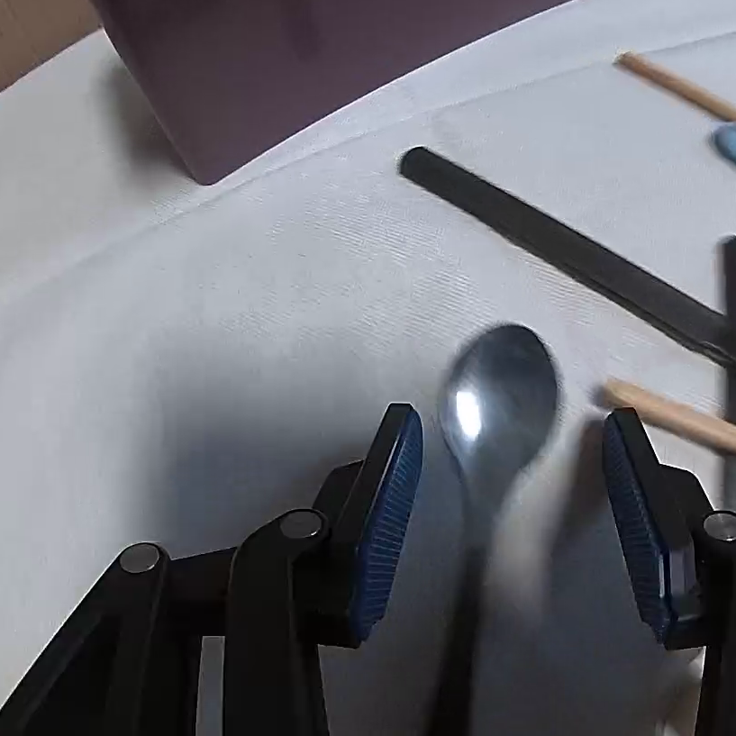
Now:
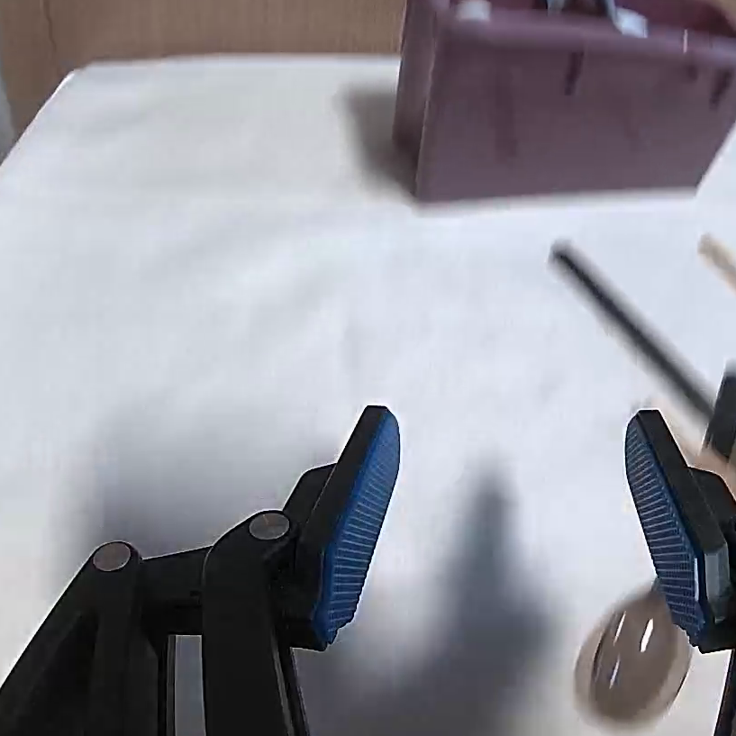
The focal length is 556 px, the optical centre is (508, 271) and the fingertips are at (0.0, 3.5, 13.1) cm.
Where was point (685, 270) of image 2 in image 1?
[609, 113]
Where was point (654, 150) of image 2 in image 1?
out of view
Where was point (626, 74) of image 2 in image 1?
out of view
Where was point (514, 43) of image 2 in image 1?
out of view
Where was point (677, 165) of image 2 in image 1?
out of view
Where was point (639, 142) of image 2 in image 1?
out of view
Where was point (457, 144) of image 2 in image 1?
[216, 71]
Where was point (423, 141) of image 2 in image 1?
[150, 103]
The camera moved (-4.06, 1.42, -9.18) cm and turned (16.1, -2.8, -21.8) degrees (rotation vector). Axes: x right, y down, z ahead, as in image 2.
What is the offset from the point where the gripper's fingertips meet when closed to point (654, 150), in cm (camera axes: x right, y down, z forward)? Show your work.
Match in image 1: out of view, so can't triangulate
Estimated depth ≈ 28.8 cm
Right of the camera ≈ 7.9 cm
Down from the camera ≈ -6.5 cm
From the fingertips = (right, down, depth) - fingertips = (7.9, -6.5, 28.8) - (0.0, 3.5, 13.1) = (7.9, -10.0, 15.7) cm
Between the fingers? no
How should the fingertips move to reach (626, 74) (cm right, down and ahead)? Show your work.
Match in image 1: out of view, so can't triangulate
Estimated depth ≈ 23.7 cm
Right of the camera ≈ 5.4 cm
Down from the camera ≈ -9.0 cm
From the fingertips = (right, down, depth) - fingertips = (5.4, -9.0, 23.7) - (0.0, 3.5, 13.1) = (5.4, -12.5, 10.6) cm
Between the fingers? no
